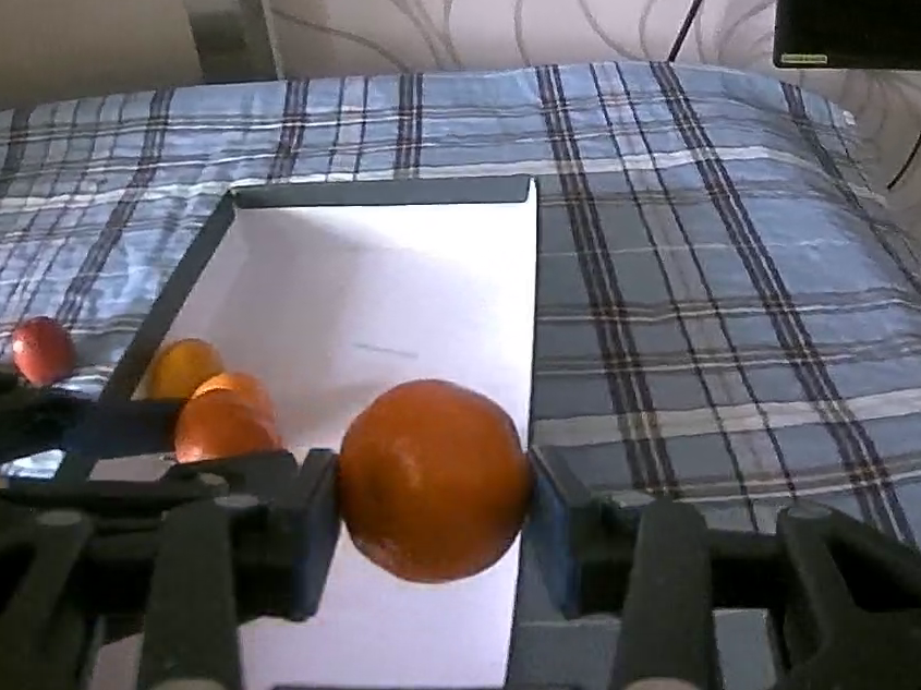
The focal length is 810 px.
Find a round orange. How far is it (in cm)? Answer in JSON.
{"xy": [435, 467], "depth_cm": 12.4}
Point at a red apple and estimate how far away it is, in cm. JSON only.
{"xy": [41, 349], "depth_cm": 37.5}
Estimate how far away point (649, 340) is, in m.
0.36
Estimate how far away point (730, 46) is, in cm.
70.1
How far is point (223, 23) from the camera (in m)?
0.67
